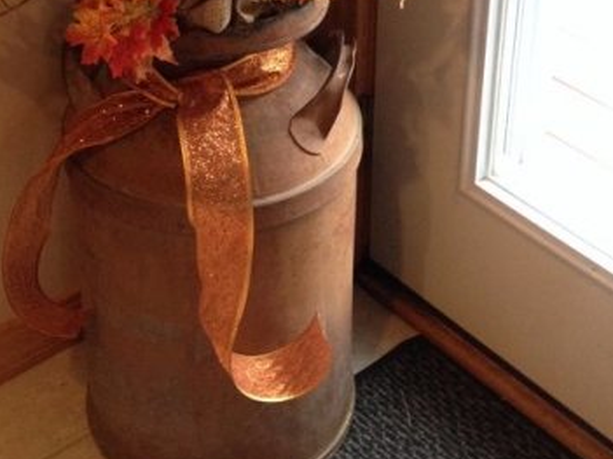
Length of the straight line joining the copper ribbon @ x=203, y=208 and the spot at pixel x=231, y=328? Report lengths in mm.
Somewhere around 130 mm.
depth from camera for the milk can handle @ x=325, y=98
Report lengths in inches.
Around 84.1 in.
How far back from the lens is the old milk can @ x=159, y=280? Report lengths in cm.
Estimated at 214.9 cm.
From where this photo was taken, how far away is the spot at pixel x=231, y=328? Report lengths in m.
I'd say 2.105 m.
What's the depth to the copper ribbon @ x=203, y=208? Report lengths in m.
It's about 2.071 m away.
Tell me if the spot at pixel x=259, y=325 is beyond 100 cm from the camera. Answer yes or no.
Yes
